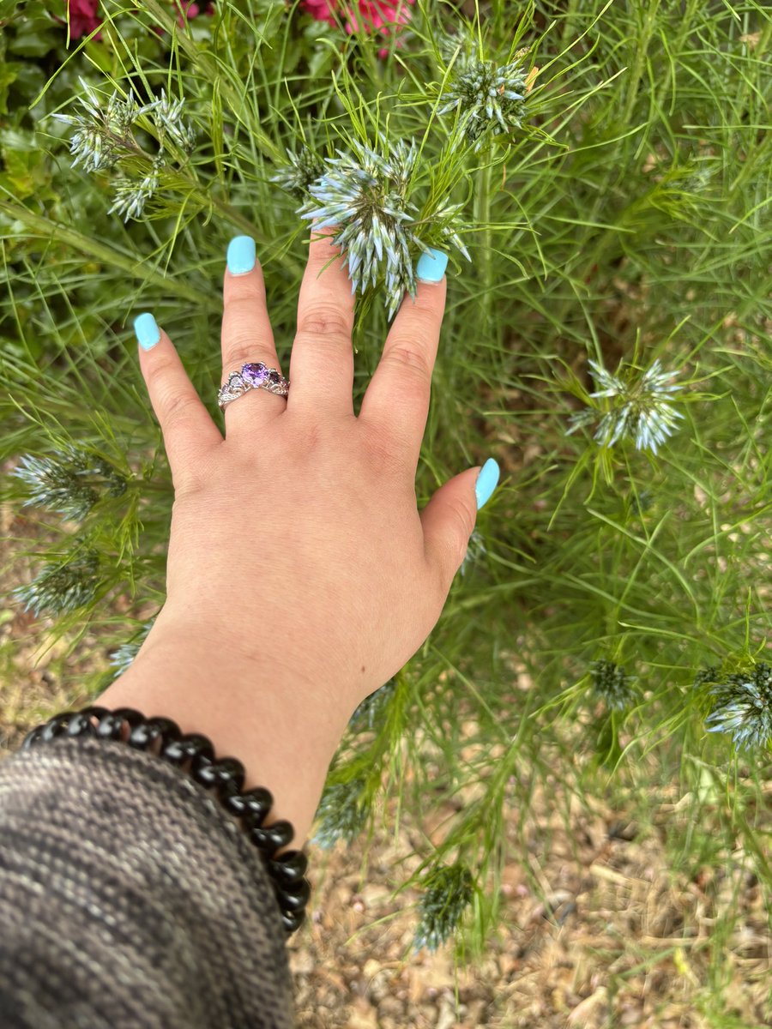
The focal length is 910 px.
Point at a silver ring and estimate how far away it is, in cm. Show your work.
Location: (252, 382)
Edges: (217, 391), (283, 376)
Span in pixels = sqrt((283 - 217)^2 + (391 - 376)^2) = 68 px
Real span ≈ 2.1 cm
Depth = focal length * real span / span in pixels = 910 * 2.1 / 68 = 28.1 cm
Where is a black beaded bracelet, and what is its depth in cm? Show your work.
Location: (206, 777)
Edges: (88, 707), (309, 884)
Span in pixels = sqrt((309 - 88)^2 + (884 - 707)^2) = 283 px
Real span ≈ 6.4 cm
Depth = focal length * real span / span in pixels = 910 * 6.4 / 283 = 20.6 cm
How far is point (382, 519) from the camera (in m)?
0.26
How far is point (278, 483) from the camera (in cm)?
25.9
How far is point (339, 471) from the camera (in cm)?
26.0
